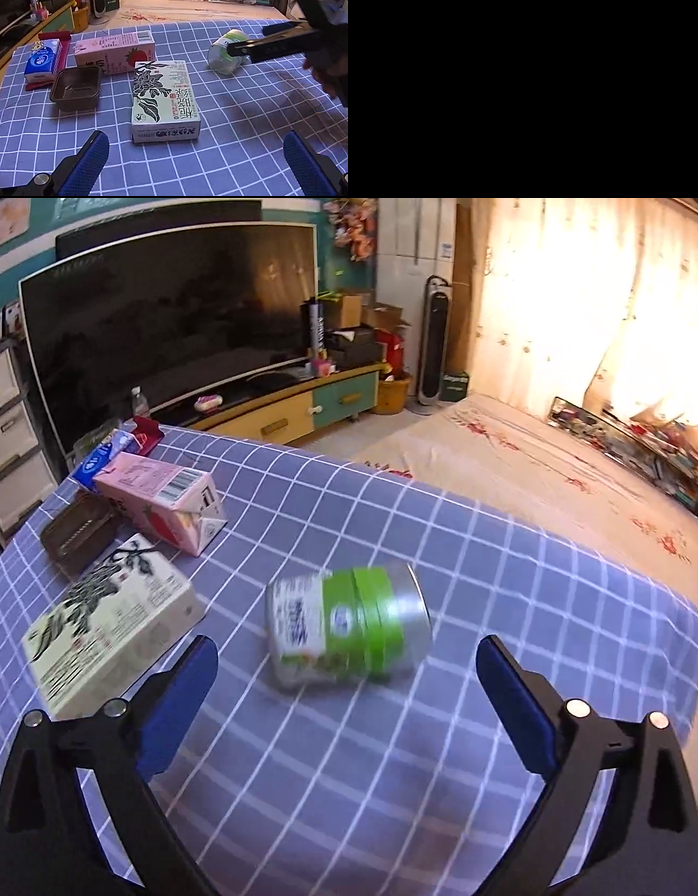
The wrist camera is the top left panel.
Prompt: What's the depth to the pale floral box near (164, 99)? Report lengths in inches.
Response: 9.3 inches.

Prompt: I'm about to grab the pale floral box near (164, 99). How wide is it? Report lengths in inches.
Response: 2.7 inches.

